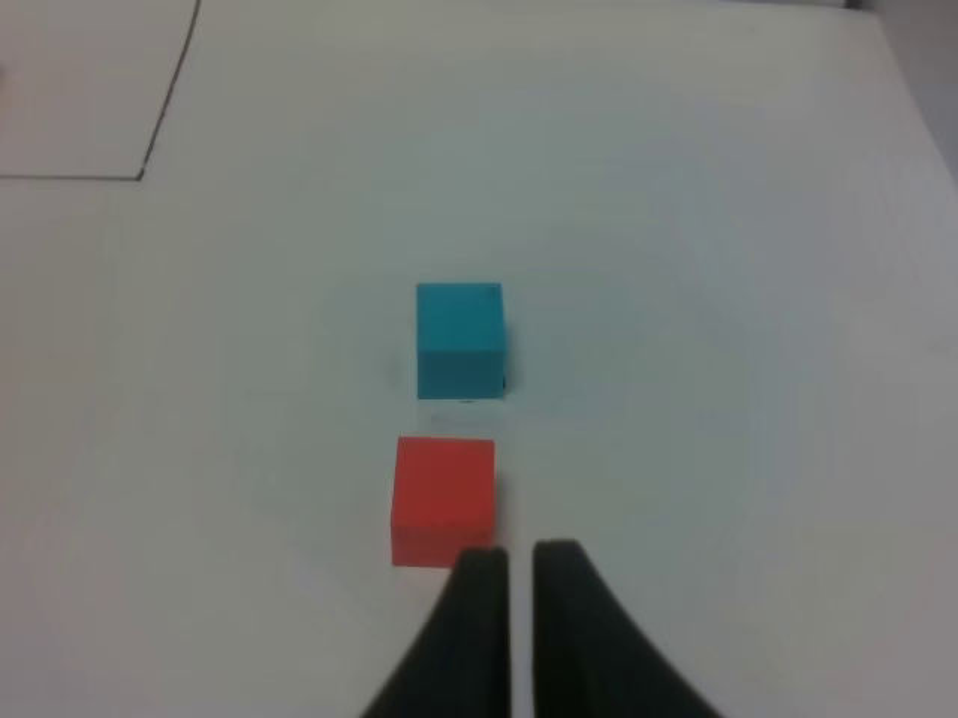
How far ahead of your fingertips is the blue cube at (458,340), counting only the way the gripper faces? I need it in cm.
28.6 cm.
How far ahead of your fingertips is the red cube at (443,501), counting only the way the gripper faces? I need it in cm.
21.4 cm.
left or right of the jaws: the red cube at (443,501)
Hmm, left.
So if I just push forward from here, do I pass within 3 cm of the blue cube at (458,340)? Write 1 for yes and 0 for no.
0
